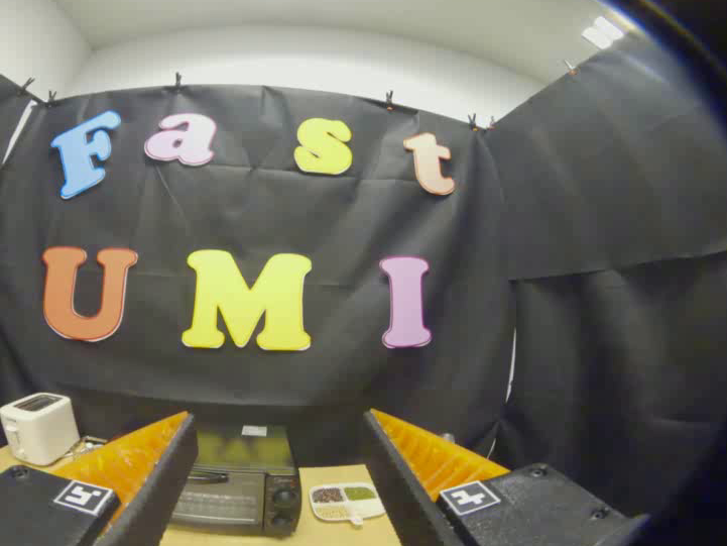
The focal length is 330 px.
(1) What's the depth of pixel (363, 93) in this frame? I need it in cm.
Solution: Roughly 114.6 centimetres from the viewpoint.
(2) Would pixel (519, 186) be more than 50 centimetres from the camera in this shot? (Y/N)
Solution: Y
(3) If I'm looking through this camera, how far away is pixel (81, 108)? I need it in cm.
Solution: It's about 70.9 centimetres away.
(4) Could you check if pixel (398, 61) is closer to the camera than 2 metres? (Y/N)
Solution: Y
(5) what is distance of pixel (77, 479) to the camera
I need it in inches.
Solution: Close to 1.9 inches.
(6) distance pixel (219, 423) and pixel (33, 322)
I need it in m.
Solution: Somewhere around 0.675 metres.
